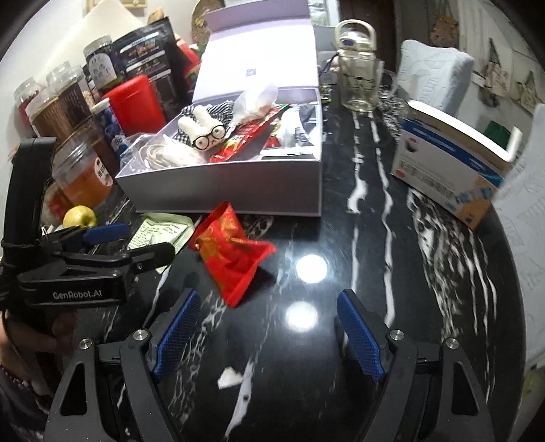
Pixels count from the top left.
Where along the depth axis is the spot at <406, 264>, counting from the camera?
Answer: around 14.3 cm
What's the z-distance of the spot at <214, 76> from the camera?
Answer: around 31.9 cm
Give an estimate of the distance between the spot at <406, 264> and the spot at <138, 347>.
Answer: around 18.1 cm
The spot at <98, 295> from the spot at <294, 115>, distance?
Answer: around 26.6 cm
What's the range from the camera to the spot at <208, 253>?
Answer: around 14.7 cm
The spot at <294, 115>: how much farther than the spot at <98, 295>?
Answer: around 16.0 cm
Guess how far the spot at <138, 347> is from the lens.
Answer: around 5.8 cm
